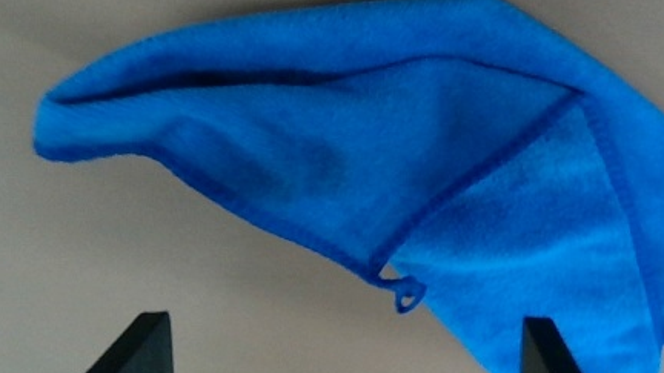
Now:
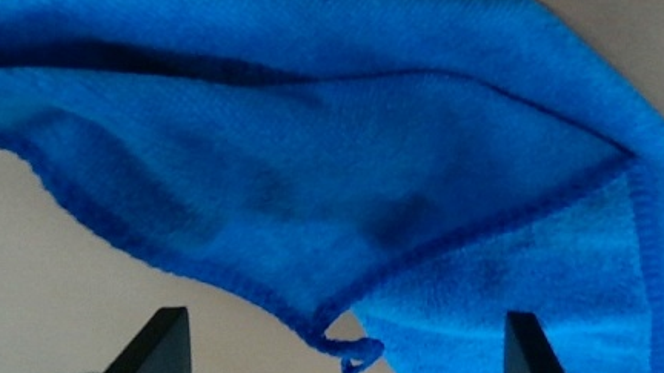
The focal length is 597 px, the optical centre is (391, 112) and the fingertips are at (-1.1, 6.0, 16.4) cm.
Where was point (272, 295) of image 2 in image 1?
[336, 248]
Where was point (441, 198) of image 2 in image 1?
[450, 154]
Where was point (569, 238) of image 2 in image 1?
[552, 170]
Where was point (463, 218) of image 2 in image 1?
[469, 164]
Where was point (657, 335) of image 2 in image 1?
[636, 237]
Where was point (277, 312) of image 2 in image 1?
[341, 261]
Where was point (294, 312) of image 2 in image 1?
[354, 260]
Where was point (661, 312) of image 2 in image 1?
[635, 217]
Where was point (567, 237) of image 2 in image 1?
[551, 169]
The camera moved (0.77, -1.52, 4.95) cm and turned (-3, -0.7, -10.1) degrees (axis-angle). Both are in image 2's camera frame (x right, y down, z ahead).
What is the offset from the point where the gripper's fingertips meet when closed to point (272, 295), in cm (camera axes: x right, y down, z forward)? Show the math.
In image 1: (336, 248)
Lens distortion: small
Corrected for the turn = (336, 248) rotated by (3, 0.7, 10.1) degrees = (324, 205)
Shift in y = 205 - 295 = -90 px
Pixels from centre = 205 - 112 = 93 px
Depth = (focal length * move down - pixels from centre * move ahead) / shift = (597 * (-1.52) - 93 * 4.95) / (-90) = (-907.44 - 460.35) / (-90) = -1367.79 / (-90) = 15.2 cm
Right of the camera = (x - centre x) * depth / focal length = (272 - 391) * 15.2 / 597 = -3.0 cm
Down from the camera = (y - centre y) * depth / focal length = (295 - 112) * 15.2 / 597 = 4.7 cm
From the fingertips = (right, down, depth) - fingertips = (-3.0, 4.7, 15.2) - (-1.1, 6.0, 16.4) = (-1.9, -1.3, -1.2) cm
Would closing now pinch that exact spot? maybe
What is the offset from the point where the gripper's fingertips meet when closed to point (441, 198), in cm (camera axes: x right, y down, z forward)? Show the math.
In image 1: (450, 154)
Lens distortion: small
Corrected for the turn = (450, 154) rotated by (3, 0.7, 10.1) degrees = (452, 133)
Shift in y = 133 - 198 = -65 px
Pixels from centre = 133 - 112 = 21 px
Depth = (focal length * move down - pixels from centre * move ahead) / shift = (597 * (-1.52) - 21 * 4.95) / (-65) = (-907.44 - 103.95) / (-65) = -1011.39 / (-65) = 15.6 cm
Right of the camera = (x - centre x) * depth / focal length = (441 - 391) * 15.6 / 597 = 1.3 cm
Down from the camera = (y - centre y) * depth / focal length = (198 - 112) * 15.6 / 597 = 2.2 cm
From the fingertips = (right, down, depth) - fingertips = (1.3, 2.2, 15.6) - (-1.1, 6.0, 16.4) = (2.4, -3.8, -0.8) cm
Would closing now pinch that exact spot? no
